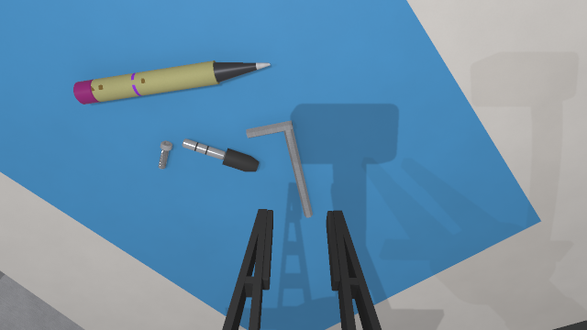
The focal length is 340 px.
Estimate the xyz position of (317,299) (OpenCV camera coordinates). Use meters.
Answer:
(0.024, 0.133, 0.335)

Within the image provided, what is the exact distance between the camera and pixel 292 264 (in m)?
0.309

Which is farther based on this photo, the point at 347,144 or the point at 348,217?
the point at 348,217

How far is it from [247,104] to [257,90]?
0.041 feet

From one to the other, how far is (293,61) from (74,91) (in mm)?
136

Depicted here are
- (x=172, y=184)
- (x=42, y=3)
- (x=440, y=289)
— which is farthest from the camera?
(x=440, y=289)

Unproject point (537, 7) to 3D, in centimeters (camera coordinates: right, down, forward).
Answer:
(14.3, -9.3, 20.0)

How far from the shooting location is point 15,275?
0.313 metres

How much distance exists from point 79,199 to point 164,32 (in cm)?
15.5

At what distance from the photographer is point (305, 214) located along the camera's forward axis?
0.889 ft

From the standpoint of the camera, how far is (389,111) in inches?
9.16

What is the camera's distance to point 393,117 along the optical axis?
235 mm

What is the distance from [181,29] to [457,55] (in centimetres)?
17.1

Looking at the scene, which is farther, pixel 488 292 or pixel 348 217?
pixel 488 292

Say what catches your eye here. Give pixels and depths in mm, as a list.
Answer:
- plug [228, 156]: 237 mm
- bolt [164, 153]: 241 mm
- hex key [293, 157]: 244 mm
- marker [160, 81]: 205 mm

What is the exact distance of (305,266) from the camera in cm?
31.1

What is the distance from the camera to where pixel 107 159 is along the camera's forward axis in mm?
249

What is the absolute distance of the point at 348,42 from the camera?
0.685 feet
